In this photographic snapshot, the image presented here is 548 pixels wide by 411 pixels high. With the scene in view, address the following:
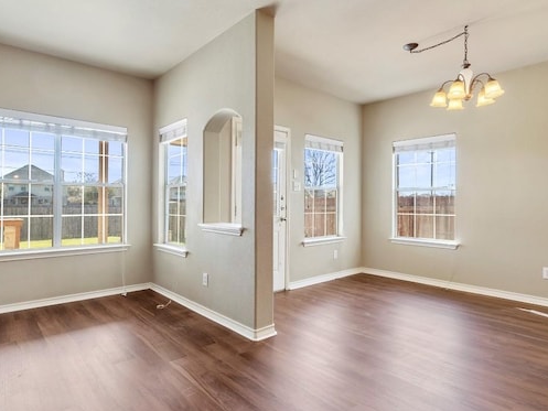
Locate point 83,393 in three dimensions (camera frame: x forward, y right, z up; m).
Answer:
(2.01, -1.20, -1.18)

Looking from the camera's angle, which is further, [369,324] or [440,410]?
[369,324]

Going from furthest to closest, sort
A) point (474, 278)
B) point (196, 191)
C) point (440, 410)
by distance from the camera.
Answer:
point (474, 278) > point (196, 191) > point (440, 410)

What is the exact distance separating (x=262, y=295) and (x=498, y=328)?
229cm

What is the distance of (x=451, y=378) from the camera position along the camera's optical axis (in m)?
2.31

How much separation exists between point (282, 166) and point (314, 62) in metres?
1.39

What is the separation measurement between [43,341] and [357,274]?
172 inches

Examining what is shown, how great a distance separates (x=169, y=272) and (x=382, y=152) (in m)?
3.85

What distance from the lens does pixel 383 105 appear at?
5485mm

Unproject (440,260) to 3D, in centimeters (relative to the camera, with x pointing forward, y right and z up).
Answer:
(485, 240, -79)

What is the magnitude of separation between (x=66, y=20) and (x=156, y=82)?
1.55m

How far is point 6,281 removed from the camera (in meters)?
3.37

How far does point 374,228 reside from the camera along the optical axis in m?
5.61

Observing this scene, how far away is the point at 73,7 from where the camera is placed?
2686 mm

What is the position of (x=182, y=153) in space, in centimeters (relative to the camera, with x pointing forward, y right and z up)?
(412, -118, 67)

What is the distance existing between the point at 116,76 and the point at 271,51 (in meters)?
2.37

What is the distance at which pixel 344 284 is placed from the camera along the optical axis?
15.9 ft

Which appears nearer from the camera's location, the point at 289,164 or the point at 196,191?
the point at 196,191

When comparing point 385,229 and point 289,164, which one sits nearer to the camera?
point 289,164

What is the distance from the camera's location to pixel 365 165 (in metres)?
5.72

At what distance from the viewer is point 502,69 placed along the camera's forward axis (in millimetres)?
4221

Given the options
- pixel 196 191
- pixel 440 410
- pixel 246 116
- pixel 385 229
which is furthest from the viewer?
pixel 385 229

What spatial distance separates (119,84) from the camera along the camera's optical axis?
4.14 m
